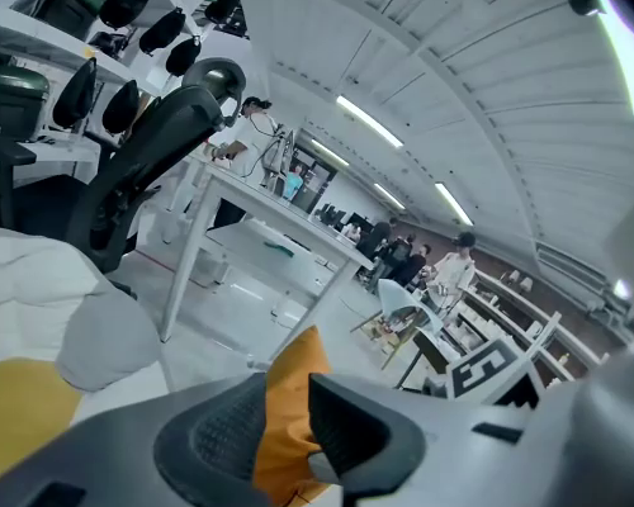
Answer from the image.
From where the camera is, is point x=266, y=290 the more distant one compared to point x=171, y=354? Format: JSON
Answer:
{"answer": true}
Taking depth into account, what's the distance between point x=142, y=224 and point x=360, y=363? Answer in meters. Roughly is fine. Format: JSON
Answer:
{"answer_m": 2.4}
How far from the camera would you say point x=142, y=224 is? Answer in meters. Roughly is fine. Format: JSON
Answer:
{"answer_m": 1.3}
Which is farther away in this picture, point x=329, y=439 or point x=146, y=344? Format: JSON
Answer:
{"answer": "point x=146, y=344"}
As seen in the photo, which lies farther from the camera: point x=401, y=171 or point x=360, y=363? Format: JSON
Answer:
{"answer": "point x=401, y=171"}
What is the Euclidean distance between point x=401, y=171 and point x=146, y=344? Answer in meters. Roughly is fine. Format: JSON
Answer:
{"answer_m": 5.2}
